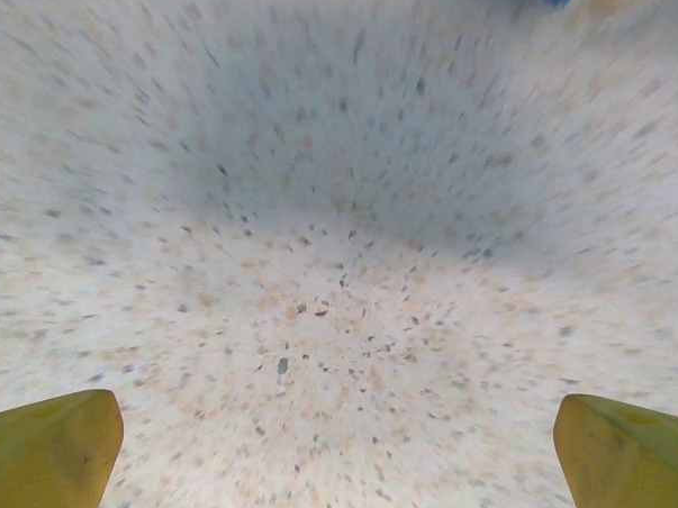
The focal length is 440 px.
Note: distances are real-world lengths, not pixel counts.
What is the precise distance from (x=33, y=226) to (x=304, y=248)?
9.1cm

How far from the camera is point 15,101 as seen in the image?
14.5 cm

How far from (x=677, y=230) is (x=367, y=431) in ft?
0.41

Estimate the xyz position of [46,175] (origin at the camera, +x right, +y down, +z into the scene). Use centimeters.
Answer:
(-9.9, -2.6, 14.4)

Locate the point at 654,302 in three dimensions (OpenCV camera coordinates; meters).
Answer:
(0.107, 0.017, 0.149)

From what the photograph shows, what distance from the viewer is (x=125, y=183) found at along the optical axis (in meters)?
0.14

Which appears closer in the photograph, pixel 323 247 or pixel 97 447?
pixel 97 447

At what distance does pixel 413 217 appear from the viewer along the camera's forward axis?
0.15 metres

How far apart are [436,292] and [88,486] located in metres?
0.11

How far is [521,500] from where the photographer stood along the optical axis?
0.14 meters

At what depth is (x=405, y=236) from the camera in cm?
14.7

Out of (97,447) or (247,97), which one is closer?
(97,447)

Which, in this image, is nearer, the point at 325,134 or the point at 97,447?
the point at 97,447

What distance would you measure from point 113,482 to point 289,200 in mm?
109

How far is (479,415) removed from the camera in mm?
145

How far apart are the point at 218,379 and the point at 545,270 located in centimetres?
11.5

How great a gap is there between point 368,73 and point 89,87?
0.313 ft

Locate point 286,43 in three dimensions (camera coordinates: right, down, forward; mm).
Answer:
(-18, -72, 149)

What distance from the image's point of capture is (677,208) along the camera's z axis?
151 millimetres

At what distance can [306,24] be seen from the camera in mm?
150

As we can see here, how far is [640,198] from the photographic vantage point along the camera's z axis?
0.15 metres
